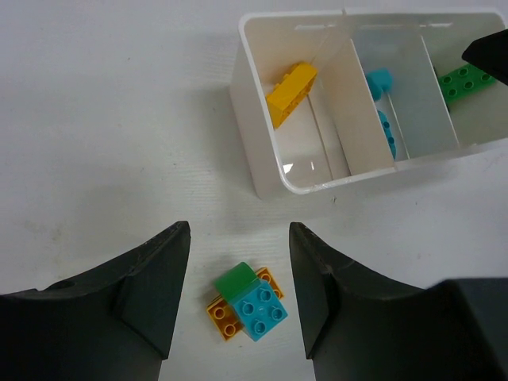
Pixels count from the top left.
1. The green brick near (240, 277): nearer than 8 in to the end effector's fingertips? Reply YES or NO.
YES
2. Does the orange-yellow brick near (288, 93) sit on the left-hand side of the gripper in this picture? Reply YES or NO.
NO
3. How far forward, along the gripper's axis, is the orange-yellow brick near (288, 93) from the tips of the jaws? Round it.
Roughly 7 in
